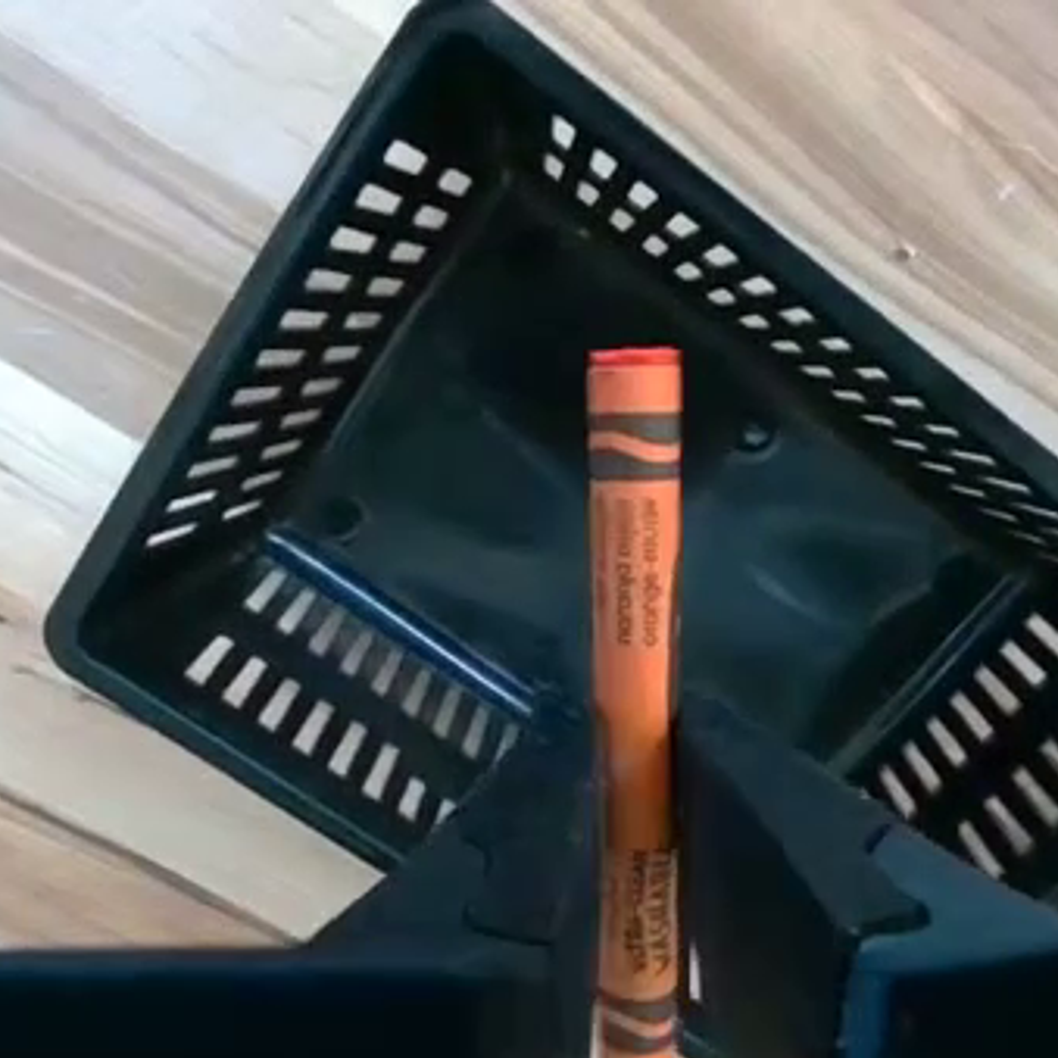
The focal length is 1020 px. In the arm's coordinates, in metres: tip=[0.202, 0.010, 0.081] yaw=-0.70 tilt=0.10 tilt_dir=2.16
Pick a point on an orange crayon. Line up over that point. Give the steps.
Orange crayon: pixel (635, 563)
Going straight down, the gripper lands at: (656, 500)
Offset right in the picture ≈ -0.002 m
Offset up in the picture ≈ 0.024 m (as if seen from straight overhead; perspective puts the point's pixel below the landing spot)
Picture right, in the arm's axes = (cos(yaw), sin(yaw)) = (cos(-0.70), sin(-0.70)) = (0.765, -0.644)
Picture up, in the arm's axes = (-sin(yaw), cos(yaw)) = (0.644, 0.765)
Move = offset right × picture right + offset up × picture up = -0.002 × (0.765, -0.644) + 0.024 × (0.644, 0.765) = (0.014, 0.020) m
Goal = tip + move = (0.202, 0.010) + (0.014, 0.020) = (0.216, 0.030) m
Distance to move = √(0.014² + 0.020²) = 0.024 m
Lined up to begin with (within 0.02 m)? 0.024 ≥ 0.02, so no
